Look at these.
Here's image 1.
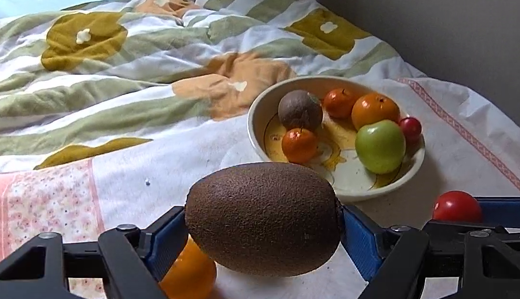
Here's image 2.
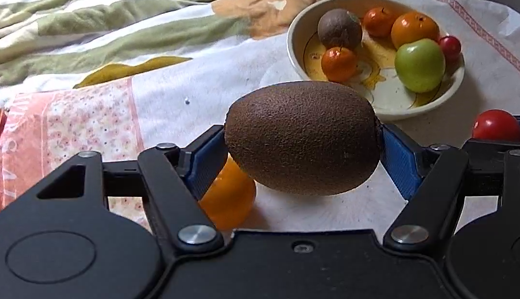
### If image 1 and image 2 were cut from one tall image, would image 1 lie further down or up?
up

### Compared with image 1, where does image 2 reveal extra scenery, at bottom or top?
bottom

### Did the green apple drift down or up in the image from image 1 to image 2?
up

